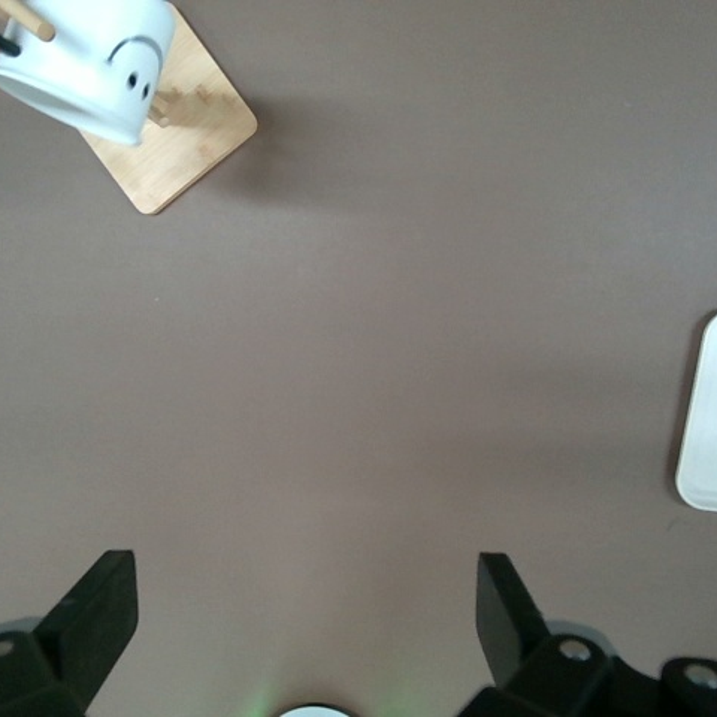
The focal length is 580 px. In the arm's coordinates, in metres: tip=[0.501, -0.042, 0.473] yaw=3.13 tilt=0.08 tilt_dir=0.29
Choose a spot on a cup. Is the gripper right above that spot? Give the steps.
Cup: pixel (91, 78)
Going straight down, the gripper lands at: (368, 372)
Error right in the image ≈ -0.150 m
Error up in the image ≈ 0.213 m
Image right, in the arm's axes = (cos(yaw), sin(yaw)) = (cos(3.13), sin(3.13)) = (-1.000, 0.012)
Image up, in the arm's axes = (-sin(yaw), cos(yaw)) = (-0.012, -1.000)
Move = error right × image right + error up × image up = -0.150 × (-1.000, 0.012) + 0.213 × (-0.012, -1.000) = (0.147, -0.215) m
Target = tip + move = (0.501, -0.042) + (0.147, -0.215) = (0.648, -0.257) m
Distance to move = √(0.147² + (-0.215)²) = 0.260 m
Lined up (within 0.02 m)? 0.260 ≥ 0.02, so no
